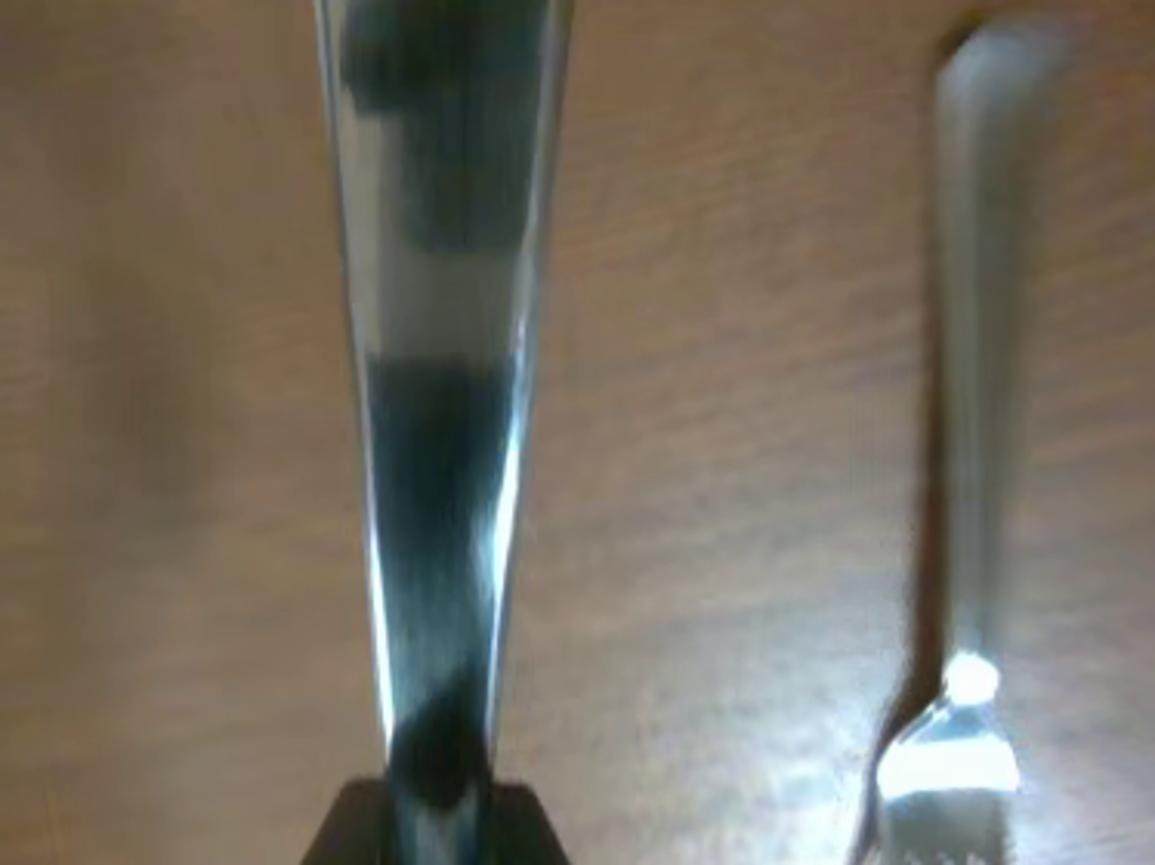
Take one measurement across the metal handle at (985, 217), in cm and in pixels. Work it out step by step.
Physical size ≈ 9.8 cm
Endpoints: (947, 561), (1007, 20)
Apparent size = sqrt((1007 - 947)^2 + (561 - 20)^2) = 544 px
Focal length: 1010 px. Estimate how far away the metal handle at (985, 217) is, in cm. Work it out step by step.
Depth = focal length * physical size / apparent size = 1010 * 9.8 / 544 = 18.2 cm
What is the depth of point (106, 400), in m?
0.191
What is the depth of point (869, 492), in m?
0.191
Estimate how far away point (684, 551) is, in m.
0.195
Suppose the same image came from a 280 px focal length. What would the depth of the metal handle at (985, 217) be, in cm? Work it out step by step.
Depth = focal length * physical size / apparent size = 280 * 9.8 / 544 = 5.0 cm
